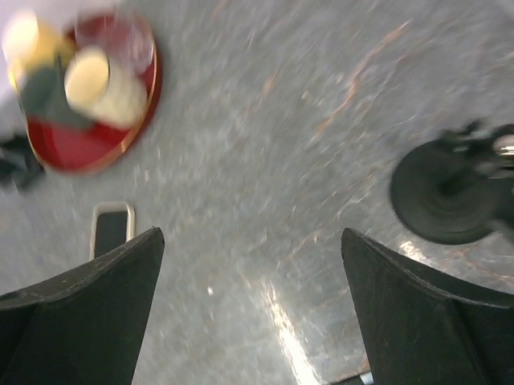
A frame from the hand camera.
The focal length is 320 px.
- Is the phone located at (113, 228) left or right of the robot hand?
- Easy: left.
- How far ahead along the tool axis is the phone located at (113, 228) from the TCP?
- 0.191 m from the fingertips.
